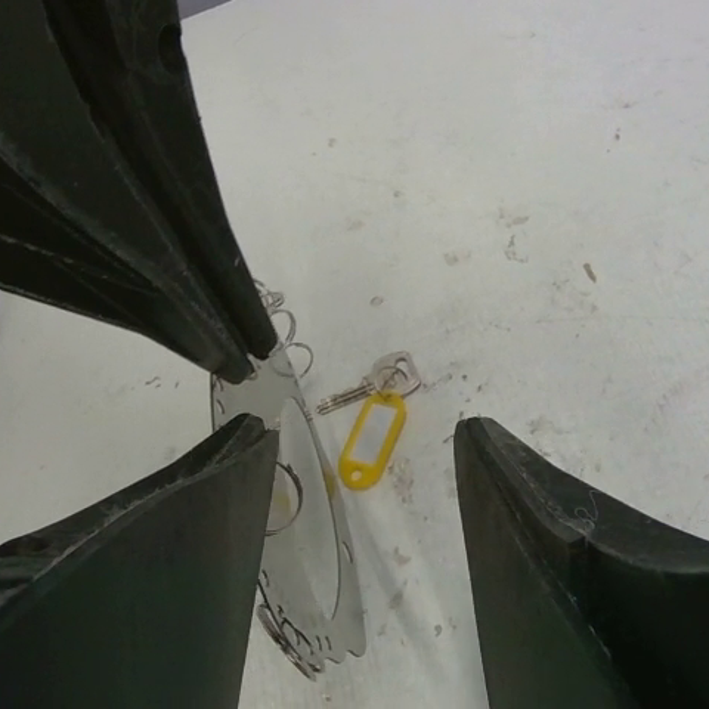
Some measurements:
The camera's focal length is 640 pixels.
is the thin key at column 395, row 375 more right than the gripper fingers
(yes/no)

yes

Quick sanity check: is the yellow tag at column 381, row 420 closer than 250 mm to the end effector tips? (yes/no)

yes

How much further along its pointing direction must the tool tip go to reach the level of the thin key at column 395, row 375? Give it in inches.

4.5

